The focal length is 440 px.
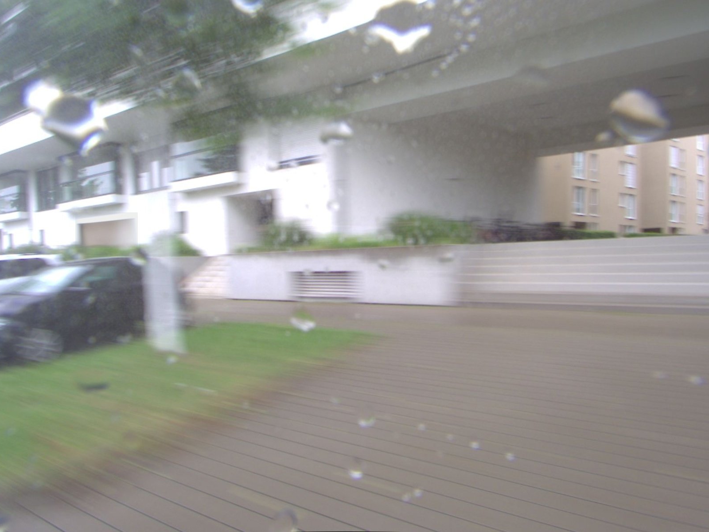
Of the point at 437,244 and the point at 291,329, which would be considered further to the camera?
the point at 437,244

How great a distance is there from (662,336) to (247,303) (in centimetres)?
955

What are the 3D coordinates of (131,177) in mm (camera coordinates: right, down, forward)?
(-10213, -3900, 19717)

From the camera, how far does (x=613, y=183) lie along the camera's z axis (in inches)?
1595

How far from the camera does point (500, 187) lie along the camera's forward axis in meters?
19.6

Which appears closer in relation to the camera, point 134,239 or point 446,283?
point 446,283

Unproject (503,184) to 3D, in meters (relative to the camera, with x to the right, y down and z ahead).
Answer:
(6.65, -3.52, 19.74)

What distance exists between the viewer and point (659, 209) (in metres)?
49.1

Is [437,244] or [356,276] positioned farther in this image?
[356,276]

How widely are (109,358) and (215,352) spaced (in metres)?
1.44

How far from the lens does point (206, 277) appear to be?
14917 mm

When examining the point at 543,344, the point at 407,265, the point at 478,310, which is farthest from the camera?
the point at 407,265

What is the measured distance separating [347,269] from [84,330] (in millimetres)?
5889

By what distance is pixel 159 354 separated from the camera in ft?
18.1

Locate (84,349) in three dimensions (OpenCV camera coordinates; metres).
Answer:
(-4.60, 1.37, 7.28)

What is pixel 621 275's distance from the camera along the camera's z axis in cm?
892

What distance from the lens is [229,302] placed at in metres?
13.0

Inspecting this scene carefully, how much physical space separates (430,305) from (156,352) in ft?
19.8

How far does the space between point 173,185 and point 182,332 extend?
11.1 metres

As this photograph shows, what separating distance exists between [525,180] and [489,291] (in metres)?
12.9

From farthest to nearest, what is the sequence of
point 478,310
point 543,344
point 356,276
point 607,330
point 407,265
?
point 356,276
point 407,265
point 478,310
point 607,330
point 543,344

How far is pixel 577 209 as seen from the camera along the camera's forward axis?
37035mm

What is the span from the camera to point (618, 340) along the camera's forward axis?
594 cm
